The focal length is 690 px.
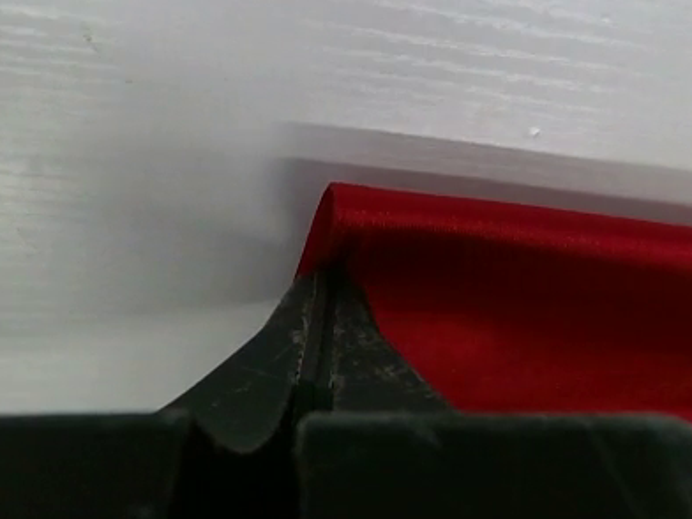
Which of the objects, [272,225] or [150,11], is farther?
[272,225]

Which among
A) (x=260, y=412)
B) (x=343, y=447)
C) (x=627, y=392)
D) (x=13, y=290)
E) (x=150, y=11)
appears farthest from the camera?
(x=627, y=392)

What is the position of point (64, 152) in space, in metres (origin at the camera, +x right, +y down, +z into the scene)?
(-0.054, -0.020, 0.131)

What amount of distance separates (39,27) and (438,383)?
4.59 inches

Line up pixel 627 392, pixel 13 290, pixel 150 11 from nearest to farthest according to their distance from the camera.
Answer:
pixel 150 11 → pixel 13 290 → pixel 627 392

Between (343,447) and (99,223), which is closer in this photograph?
(343,447)

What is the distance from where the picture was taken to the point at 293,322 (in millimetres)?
114

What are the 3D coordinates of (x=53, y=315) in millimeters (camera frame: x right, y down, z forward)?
(-62, 12, 147)

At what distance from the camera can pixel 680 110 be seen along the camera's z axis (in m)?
0.151

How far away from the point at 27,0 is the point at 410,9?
2.71 inches

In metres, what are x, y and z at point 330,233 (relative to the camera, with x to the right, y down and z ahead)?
(-0.003, -0.005, 0.141)

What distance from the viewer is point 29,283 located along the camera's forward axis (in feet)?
0.467

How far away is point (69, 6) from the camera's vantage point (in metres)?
0.119

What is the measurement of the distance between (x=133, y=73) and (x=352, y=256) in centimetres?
5.6

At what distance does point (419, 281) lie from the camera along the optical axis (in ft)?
0.504

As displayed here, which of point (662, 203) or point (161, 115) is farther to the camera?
point (662, 203)

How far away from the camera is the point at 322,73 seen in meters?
0.133

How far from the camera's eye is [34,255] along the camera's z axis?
0.458ft

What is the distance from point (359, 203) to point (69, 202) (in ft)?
0.188

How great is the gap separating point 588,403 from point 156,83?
0.443 feet

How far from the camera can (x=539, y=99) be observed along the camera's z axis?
0.472 ft

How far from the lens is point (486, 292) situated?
15.8 cm
